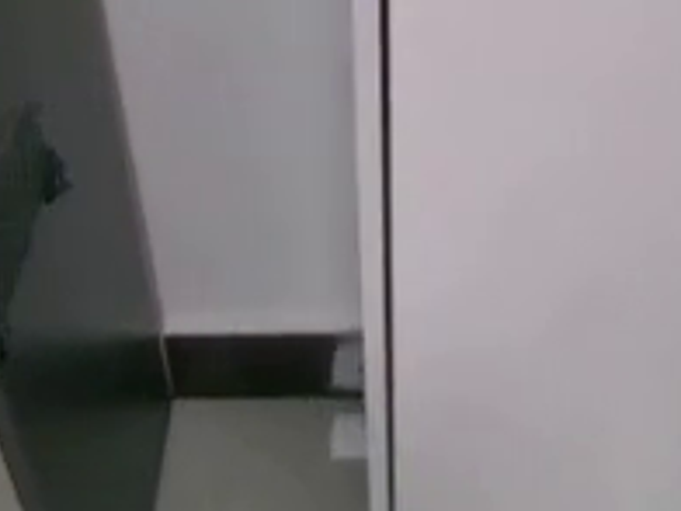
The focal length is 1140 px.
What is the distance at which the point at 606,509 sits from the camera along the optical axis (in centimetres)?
62.9

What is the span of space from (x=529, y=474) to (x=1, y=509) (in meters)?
0.28

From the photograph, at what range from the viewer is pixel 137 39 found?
74.9cm

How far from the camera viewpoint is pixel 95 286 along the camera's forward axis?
730 mm

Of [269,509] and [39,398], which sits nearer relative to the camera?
[39,398]

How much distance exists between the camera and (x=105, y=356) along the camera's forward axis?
764 millimetres

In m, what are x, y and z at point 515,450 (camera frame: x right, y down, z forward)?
(0.091, 0.100, 0.597)

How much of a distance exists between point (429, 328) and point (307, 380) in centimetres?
44.1

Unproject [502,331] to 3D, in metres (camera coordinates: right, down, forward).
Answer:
(0.076, 0.035, 0.540)

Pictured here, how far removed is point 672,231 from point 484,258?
0.271 ft

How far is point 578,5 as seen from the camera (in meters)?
0.41

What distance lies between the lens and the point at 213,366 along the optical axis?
960 mm

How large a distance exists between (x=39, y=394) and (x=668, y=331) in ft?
1.07

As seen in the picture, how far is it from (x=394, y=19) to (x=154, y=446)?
56.7cm

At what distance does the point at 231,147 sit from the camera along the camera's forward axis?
808 mm

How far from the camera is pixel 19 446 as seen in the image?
0.60 meters

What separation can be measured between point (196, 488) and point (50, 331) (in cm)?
31.9

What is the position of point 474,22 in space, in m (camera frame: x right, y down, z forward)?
(0.050, -0.088, 0.423)

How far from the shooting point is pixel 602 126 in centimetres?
45.5
